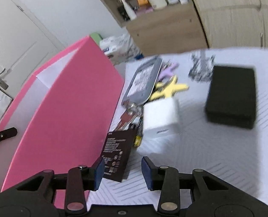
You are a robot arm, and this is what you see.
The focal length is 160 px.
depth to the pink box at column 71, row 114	17.8 centimeters.
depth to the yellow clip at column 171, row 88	21.4 centimeters.
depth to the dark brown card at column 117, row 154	18.4 centimeters.
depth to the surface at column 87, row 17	130.1 centimeters.
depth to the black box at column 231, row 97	14.9 centimeters.
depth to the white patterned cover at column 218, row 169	13.0 centimeters.
